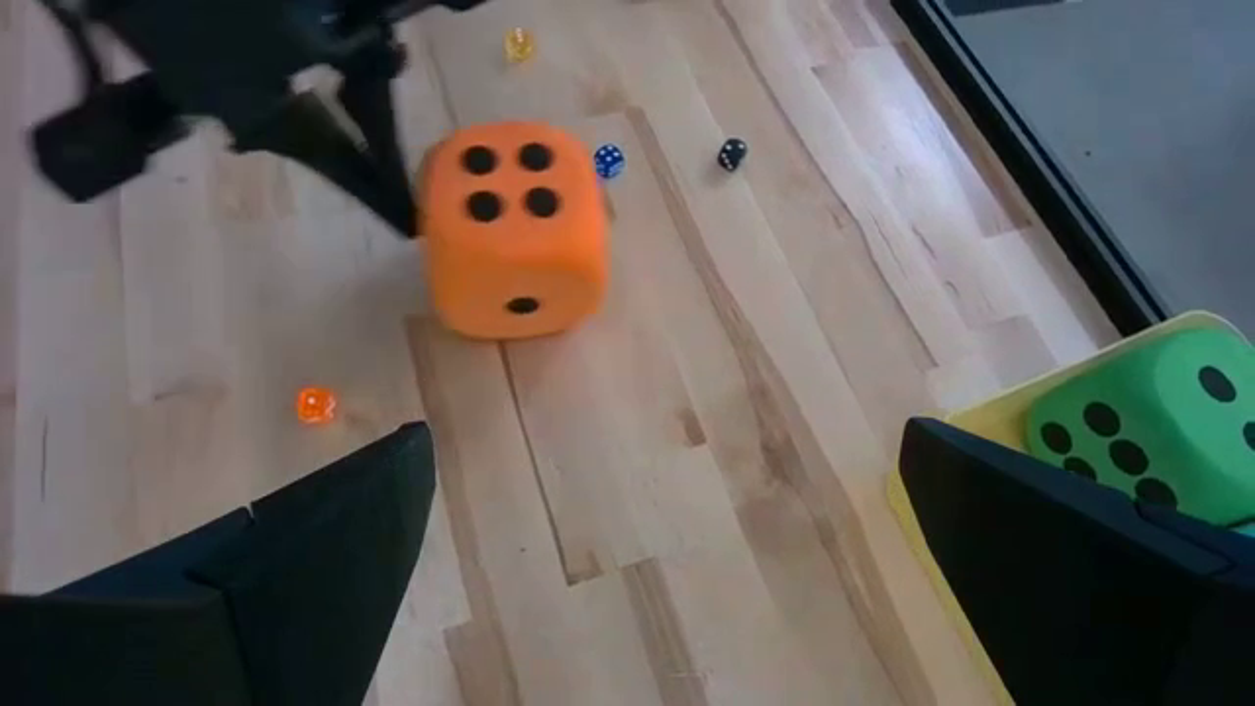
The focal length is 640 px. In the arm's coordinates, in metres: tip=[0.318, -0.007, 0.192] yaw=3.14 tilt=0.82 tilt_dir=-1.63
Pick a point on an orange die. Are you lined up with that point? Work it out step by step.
Orange die: at (506, 185)
Where the gripper would land if it went straight down: (621, 588)
Error right in the image: about -0.054 m
Error up in the image: about 0.157 m
Image right, in the arm's axes = (cos(yaw), sin(yaw)) = (cos(3.14), sin(3.14)) = (-1.000, 0.002)
Image up, in the arm's axes = (-sin(yaw), cos(yaw)) = (-0.002, -1.000)
Move = error right * image right + error up * image up = -0.054 * (-1.000, 0.002) + 0.157 * (-0.002, -1.000) = (0.054, -0.157) m
Goal = tip + move = (0.318, -0.007) + (0.054, -0.157) = (0.372, -0.164) m
Distance to move = sqrt(0.054^2 + (-0.157)^2) = 0.166 m
Lined up (within 0.02 m)? 0.166 >= 0.02, so no
